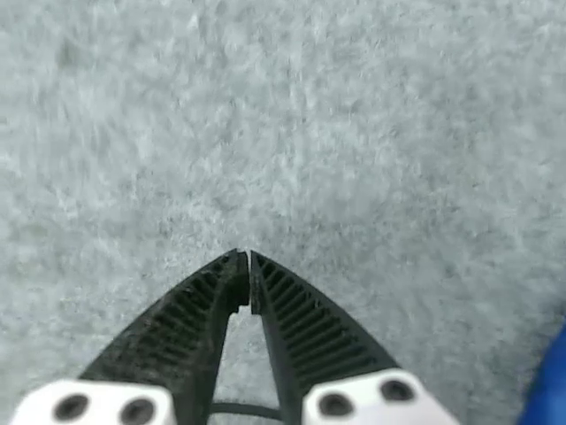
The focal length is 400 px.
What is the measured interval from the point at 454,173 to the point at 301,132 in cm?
6.9

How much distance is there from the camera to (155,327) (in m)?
0.095

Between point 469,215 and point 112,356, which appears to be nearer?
point 112,356

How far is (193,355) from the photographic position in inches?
3.49

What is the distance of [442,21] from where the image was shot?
184 millimetres

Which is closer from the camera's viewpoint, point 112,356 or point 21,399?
point 112,356

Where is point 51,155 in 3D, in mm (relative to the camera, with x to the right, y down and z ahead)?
(-93, -21, 166)

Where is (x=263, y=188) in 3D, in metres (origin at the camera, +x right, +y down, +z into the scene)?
(-0.006, -0.008, 0.169)

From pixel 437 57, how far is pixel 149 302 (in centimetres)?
16.3

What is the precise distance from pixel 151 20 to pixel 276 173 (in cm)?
8.7

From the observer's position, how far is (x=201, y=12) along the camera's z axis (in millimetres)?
178

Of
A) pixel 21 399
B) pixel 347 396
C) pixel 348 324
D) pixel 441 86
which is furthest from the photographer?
pixel 441 86

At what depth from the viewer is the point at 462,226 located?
172 millimetres

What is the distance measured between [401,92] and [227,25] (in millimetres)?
82

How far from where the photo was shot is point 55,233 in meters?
0.162

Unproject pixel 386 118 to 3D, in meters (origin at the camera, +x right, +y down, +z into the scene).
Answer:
(0.048, -0.039, 0.177)

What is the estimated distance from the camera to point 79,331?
158 mm

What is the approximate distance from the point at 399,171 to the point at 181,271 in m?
0.101

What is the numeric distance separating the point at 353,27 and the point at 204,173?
0.093 meters

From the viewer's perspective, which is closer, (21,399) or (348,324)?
(348,324)

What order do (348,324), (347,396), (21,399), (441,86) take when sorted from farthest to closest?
(441,86)
(21,399)
(348,324)
(347,396)

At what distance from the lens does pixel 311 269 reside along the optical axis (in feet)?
0.545

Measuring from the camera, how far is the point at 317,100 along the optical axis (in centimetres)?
17.6
